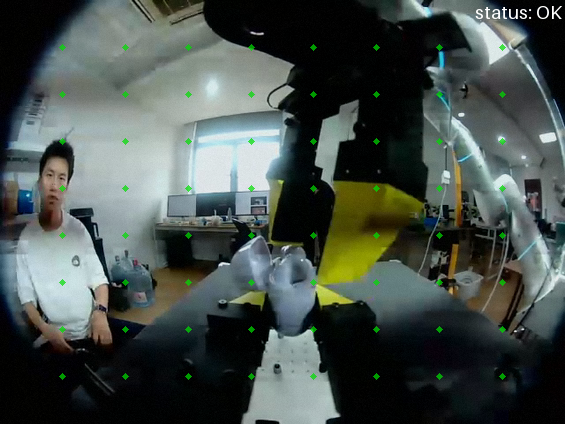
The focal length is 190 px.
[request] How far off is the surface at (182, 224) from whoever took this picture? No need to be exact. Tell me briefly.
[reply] Roughly 225cm from the viewpoint.
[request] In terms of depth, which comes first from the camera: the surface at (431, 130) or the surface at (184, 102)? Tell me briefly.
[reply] The surface at (184, 102) is the nearer one.
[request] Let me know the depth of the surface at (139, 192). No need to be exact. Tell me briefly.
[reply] Its depth is about 196cm.
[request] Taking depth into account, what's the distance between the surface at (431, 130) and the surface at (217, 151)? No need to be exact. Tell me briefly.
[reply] Estimated: 393cm.
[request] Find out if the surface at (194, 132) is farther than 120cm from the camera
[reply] Yes.
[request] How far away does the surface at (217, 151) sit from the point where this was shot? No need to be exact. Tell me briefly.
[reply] I'd say 295cm.
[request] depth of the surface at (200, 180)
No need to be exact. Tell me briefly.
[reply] It's about 298cm away.
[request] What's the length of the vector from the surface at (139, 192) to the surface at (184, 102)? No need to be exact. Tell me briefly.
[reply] ~147cm
